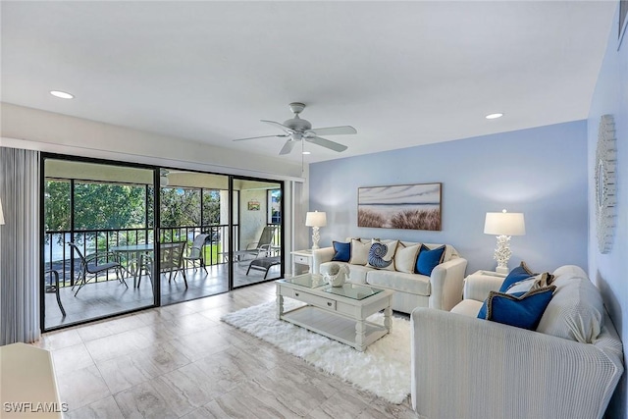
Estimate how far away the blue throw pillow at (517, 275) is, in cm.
242.8
